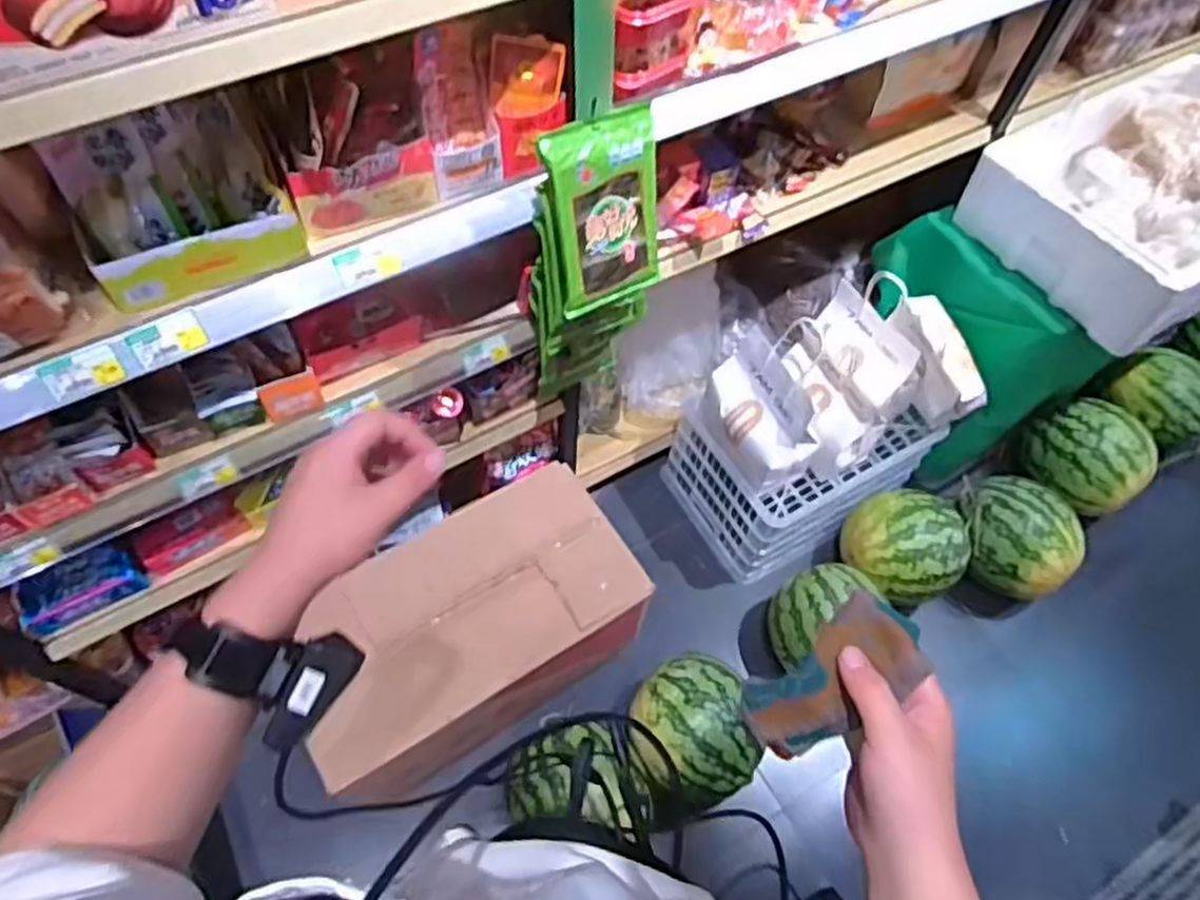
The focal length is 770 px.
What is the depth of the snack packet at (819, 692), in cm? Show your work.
Edges: (763, 744), (909, 619)
Real span ≈ 12.4 cm
Apparent span = √((909 - 763)² + (744 - 619)²) = 192 px
Distance = focal length · real span / apparent span = 770 · 12.4 / 192 = 49.7 cm
